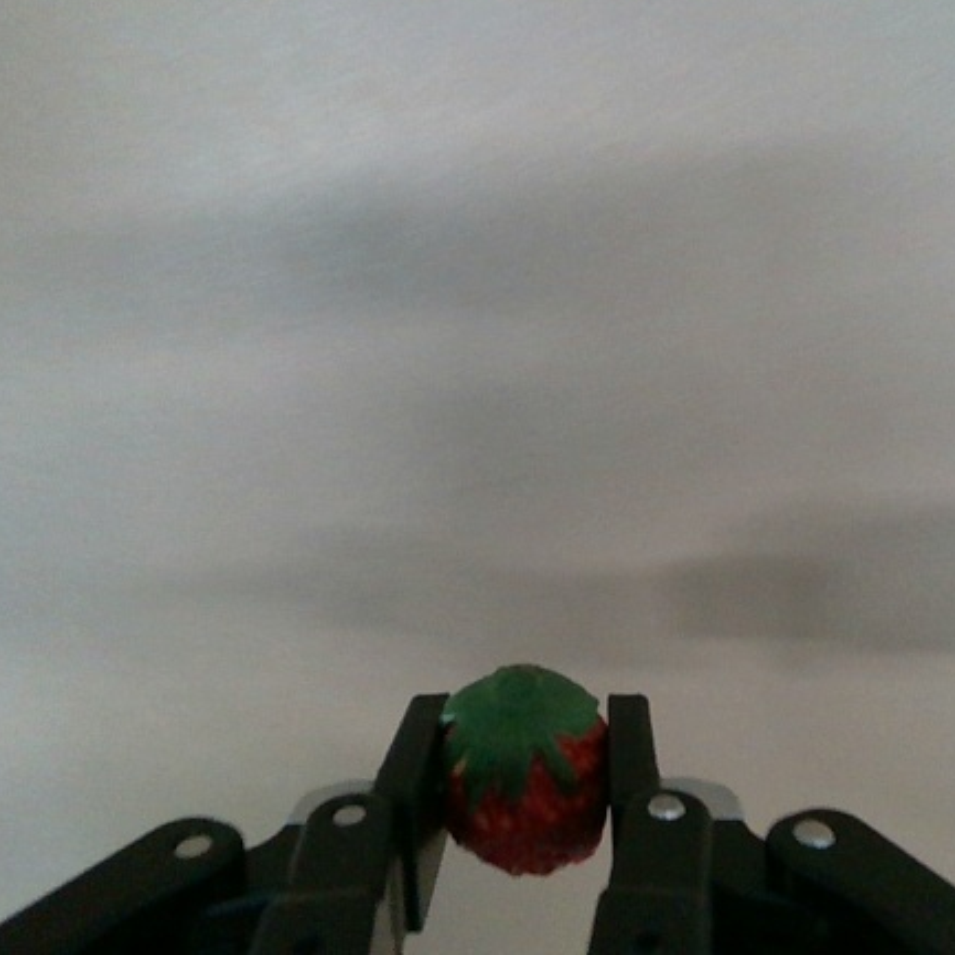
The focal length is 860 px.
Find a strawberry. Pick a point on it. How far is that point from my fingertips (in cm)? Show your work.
Where the fingertips would meet: at (529, 739), depth ≈ 16.4 cm
Strawberry: at (523, 728), depth ≈ 13.7 cm
Ahead = object depth − fingertip depth = 13.7 − 16.4 = -2.7 cm
Right of the fingertips ≈ 0.1 cm
Down from the fingertips ≈ -1.2 cm
Straight-line distance = √(ahead² + right² + down²) = √((-2.7)² + 0.1² + (-1.2)²) = 3.0 cm
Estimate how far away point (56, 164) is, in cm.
21.4
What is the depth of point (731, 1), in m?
0.16
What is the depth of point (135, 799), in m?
0.28
